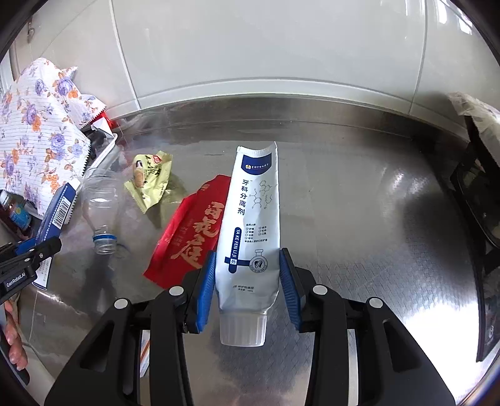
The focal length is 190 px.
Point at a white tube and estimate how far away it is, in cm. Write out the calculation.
Pixel: (247, 267)
Opposite edges: (218, 244), (279, 244)
Span in pixels = 279 - 218 = 61 px
Real span ≈ 4.0 cm
Distance from the camera = focal length × real span / span in pixels = 190 × 4.0 / 61 = 12.5 cm
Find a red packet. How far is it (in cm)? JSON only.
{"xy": [191, 231], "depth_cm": 17.8}
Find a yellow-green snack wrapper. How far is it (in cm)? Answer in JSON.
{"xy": [146, 186], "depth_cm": 20.0}
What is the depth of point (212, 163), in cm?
26.5
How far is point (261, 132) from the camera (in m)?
0.31
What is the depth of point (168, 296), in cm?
7.0
